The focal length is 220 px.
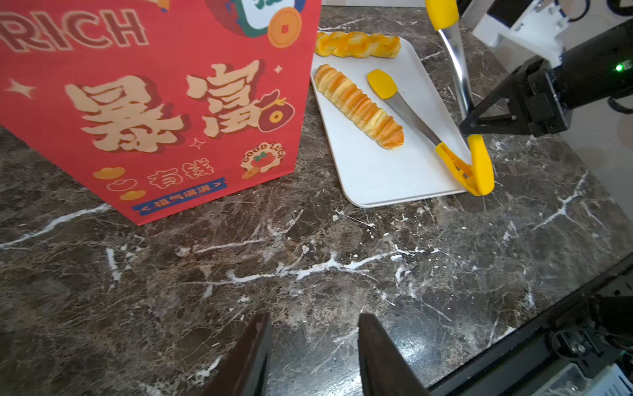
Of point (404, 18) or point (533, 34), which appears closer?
point (533, 34)

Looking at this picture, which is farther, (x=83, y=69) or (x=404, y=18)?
(x=404, y=18)

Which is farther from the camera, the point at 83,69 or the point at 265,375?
the point at 83,69

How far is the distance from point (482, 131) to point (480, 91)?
318 millimetres

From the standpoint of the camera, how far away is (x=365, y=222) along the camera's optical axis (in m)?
0.331

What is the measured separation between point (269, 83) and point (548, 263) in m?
0.505

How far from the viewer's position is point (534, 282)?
348mm

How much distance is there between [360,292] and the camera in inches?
11.45

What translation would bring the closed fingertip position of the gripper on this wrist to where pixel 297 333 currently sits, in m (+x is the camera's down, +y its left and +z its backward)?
(0.098, 0.020, -0.163)

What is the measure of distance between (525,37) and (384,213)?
0.242 m

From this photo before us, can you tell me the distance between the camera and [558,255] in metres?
0.378

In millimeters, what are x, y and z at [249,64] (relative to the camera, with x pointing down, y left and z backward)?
(-93, 49, -166)

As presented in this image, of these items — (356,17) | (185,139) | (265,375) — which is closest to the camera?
(265,375)

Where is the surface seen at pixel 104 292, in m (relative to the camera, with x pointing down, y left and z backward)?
(0.096, 0.226, -0.238)

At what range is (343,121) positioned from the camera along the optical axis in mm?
399

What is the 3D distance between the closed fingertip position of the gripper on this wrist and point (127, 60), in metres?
0.170

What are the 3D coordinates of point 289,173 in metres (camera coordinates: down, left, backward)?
(-0.034, 0.037, -0.334)

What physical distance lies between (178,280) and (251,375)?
0.234m

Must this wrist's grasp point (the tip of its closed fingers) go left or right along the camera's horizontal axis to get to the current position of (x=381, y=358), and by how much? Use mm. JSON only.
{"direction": "right", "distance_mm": 20}

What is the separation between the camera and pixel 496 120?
0.985ft

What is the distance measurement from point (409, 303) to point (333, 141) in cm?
25.5

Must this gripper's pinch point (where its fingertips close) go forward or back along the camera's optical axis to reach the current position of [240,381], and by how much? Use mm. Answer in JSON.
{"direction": "back", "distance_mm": 35}

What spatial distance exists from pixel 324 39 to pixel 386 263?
415 mm

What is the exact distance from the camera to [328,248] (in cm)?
30.5

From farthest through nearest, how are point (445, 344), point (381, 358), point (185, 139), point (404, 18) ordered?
point (404, 18), point (445, 344), point (185, 139), point (381, 358)

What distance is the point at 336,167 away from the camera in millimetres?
351

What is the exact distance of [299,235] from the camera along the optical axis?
11.96 inches
